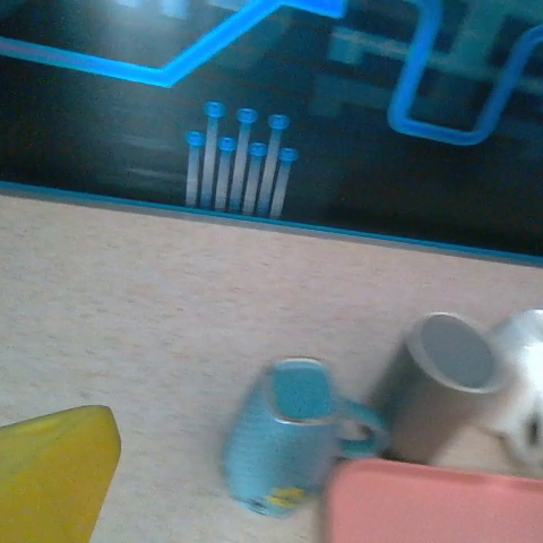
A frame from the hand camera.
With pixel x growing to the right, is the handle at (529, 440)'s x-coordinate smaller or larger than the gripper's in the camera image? Larger.
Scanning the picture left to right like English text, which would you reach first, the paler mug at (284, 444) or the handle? The paler mug.
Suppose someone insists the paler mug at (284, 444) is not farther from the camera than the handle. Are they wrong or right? Right.
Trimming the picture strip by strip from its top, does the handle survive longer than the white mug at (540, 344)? Yes.
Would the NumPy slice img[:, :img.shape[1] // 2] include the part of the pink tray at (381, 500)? No.
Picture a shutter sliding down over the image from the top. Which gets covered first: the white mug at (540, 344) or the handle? The white mug.
